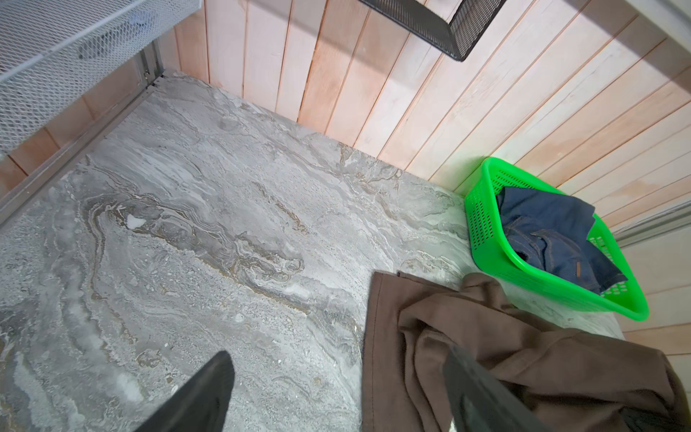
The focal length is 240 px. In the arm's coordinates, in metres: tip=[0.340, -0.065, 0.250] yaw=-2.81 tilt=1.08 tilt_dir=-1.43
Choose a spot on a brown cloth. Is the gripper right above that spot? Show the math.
Brown cloth: at (574, 374)
Spot straight below the gripper: (266, 386)
Offset right in the image ≈ 0.350 m
Offset up in the image ≈ 0.008 m
Image right, in the arm's axes = (cos(yaw), sin(yaw)) = (cos(-2.81), sin(-2.81)) = (-0.946, -0.326)
Image up, in the arm's axes = (-sin(yaw), cos(yaw)) = (0.326, -0.946)
Move = offset right × image right + offset up × image up = 0.350 × (-0.946, -0.326) + 0.008 × (0.326, -0.946) = (-0.328, -0.122) m
New position = tip + move = (0.340, -0.065) + (-0.328, -0.122) = (0.012, -0.187) m
Distance to move = √((-0.328)² + (-0.122)²) = 0.350 m
Lined up (within 0.02 m)? 0.350 ≥ 0.02, so no
